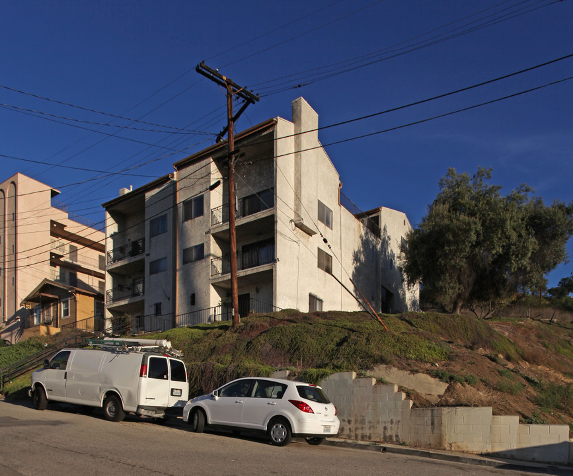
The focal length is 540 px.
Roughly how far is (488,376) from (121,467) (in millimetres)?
9814

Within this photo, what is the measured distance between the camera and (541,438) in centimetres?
1100

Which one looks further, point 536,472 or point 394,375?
point 394,375

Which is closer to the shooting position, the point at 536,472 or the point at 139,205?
the point at 536,472

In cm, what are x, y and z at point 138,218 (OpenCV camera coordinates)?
(-1107, -146, 4022)

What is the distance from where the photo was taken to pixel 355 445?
12.5 metres

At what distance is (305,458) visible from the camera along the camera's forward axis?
389 inches

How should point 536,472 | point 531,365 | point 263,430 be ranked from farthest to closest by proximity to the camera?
point 531,365
point 263,430
point 536,472

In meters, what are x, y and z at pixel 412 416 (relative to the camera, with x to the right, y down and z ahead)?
(2.94, 4.17, 12.54)

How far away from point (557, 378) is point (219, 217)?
19.6 meters

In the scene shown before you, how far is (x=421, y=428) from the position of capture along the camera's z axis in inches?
486

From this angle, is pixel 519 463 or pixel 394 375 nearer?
pixel 519 463

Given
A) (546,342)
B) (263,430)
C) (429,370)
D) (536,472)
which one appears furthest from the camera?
(546,342)

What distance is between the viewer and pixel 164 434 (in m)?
12.1

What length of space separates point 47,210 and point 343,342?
39397 mm

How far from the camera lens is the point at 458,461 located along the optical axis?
10.8 metres

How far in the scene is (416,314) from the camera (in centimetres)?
2027

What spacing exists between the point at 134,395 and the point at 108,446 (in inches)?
153

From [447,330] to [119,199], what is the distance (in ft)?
89.3

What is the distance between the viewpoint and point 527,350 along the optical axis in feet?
66.9

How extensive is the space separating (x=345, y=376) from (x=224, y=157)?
65.8 ft

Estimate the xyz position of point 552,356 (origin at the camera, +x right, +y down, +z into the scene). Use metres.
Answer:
(10.36, 4.59, 20.92)

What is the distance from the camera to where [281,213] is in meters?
28.2
